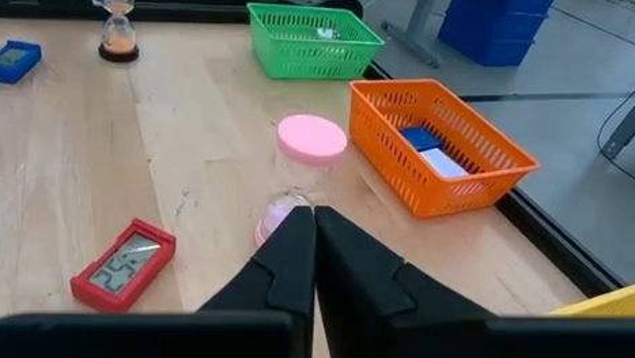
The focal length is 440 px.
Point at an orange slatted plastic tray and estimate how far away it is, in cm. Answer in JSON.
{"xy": [395, 105], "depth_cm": 46.8}
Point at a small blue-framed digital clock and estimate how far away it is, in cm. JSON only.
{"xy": [16, 57], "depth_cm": 44.5}
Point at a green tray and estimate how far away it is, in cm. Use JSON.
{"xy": [298, 56], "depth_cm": 51.2}
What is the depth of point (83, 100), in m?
0.432
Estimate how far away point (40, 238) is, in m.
0.295
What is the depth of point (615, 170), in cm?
217.7
